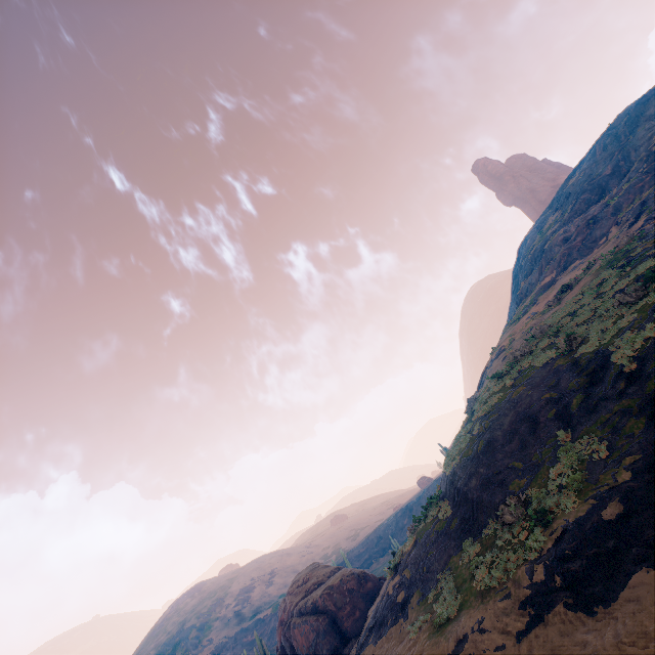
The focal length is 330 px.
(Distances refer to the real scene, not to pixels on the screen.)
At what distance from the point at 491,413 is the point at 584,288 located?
10.8m

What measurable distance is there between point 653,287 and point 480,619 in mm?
13999

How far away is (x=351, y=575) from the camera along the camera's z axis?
63.0 ft

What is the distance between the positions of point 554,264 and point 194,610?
8929 centimetres

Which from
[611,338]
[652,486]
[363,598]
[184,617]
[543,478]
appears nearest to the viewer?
[652,486]

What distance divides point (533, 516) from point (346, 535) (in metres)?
79.6

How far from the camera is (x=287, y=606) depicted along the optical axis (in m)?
22.0

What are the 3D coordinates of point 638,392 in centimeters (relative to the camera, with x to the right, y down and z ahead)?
(934, 195, 985)

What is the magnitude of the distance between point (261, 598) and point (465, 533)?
69.1 m

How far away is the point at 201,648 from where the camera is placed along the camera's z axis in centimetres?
5569

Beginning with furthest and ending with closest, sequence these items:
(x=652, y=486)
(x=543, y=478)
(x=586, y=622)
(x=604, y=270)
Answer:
(x=604, y=270)
(x=543, y=478)
(x=652, y=486)
(x=586, y=622)

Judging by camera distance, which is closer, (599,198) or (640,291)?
(640,291)

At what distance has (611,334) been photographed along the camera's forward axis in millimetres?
12789

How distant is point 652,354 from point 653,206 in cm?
2288

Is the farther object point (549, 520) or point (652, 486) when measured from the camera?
point (549, 520)

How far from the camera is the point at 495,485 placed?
12602 mm

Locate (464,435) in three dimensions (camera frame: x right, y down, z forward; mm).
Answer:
(7105, 5615, 17031)

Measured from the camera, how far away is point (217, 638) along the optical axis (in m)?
56.0

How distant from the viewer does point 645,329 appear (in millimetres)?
11219

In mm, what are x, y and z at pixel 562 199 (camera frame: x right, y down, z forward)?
(33439, -18286, 46625)

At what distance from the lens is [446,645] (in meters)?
8.68

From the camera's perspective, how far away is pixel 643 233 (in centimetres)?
2164

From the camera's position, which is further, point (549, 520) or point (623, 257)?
point (623, 257)
